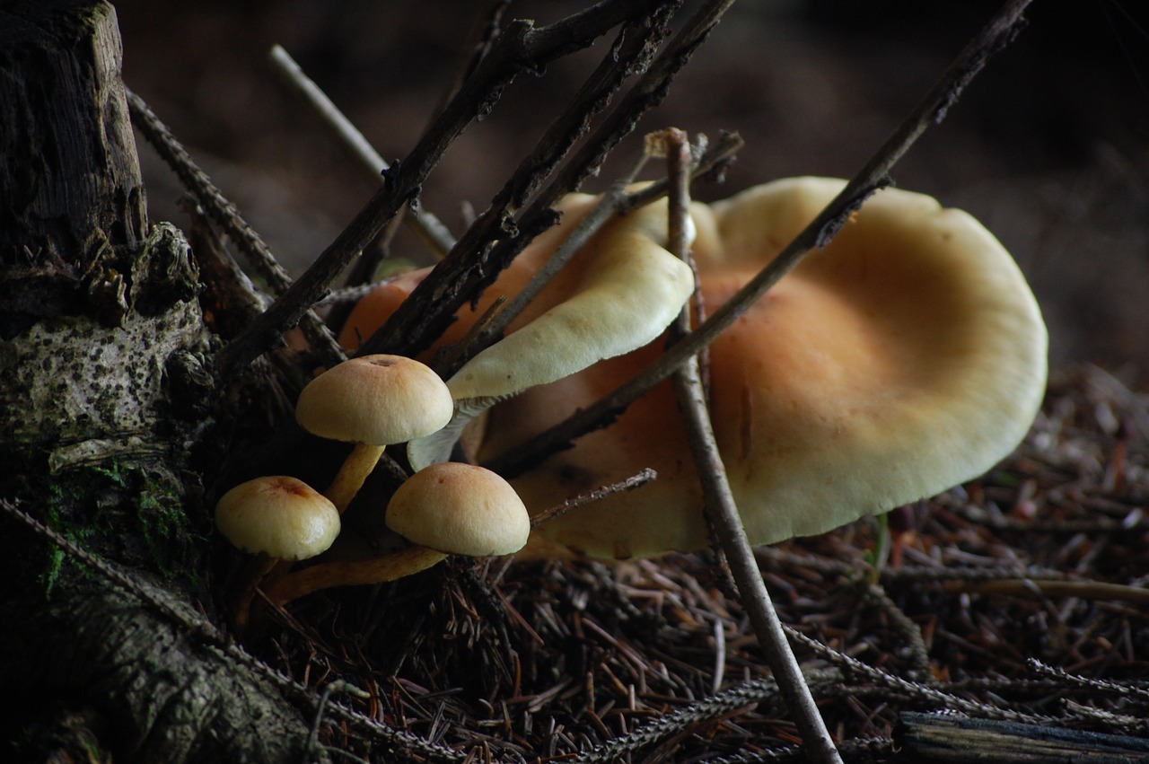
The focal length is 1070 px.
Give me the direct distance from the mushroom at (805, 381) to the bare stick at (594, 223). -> 1.3 inches
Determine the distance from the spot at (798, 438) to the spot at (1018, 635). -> 2.1 inches
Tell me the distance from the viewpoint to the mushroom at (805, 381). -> 5.4 inches
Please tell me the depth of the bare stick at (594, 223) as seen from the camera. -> 5.3 inches
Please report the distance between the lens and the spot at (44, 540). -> 4.0 inches
